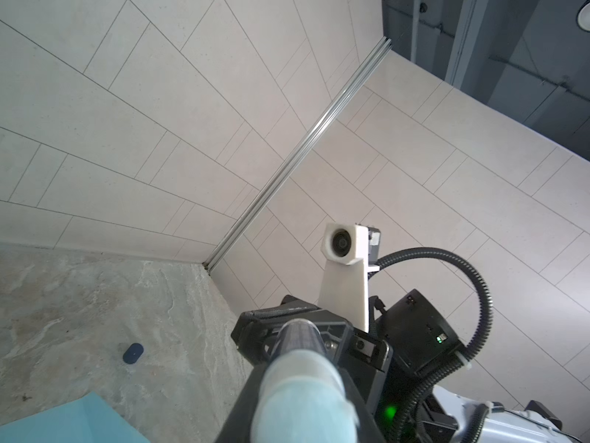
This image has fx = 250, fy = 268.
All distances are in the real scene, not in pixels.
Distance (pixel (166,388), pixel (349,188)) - 68.1 centimetres
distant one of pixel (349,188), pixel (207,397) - pixel (349,188)
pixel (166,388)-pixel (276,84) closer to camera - pixel (166,388)
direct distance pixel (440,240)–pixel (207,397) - 69.0 centimetres
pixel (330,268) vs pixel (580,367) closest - pixel (330,268)
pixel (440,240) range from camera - 69.3 centimetres
